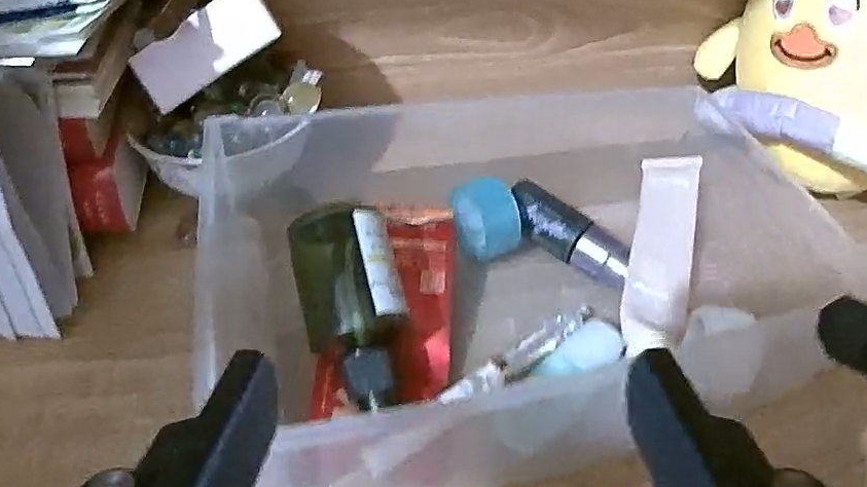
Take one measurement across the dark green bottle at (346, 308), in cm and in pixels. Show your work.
Actual size ≈ 3.9 cm
Edges: (304, 317), (403, 296)
Size in pixels = √((403 - 304)² + (317 - 296)²) = 101 px
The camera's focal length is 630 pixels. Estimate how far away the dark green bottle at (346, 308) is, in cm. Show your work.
Depth = focal length × actual size / size in pixels = 630 × 3.9 / 101 = 24.3 cm
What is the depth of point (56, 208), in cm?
25.3
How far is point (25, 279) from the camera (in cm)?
22.8
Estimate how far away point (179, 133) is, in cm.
29.1
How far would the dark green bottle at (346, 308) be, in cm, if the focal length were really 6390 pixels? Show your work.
Depth = focal length × actual size / size in pixels = 6390 × 3.9 / 101 = 246.7 cm
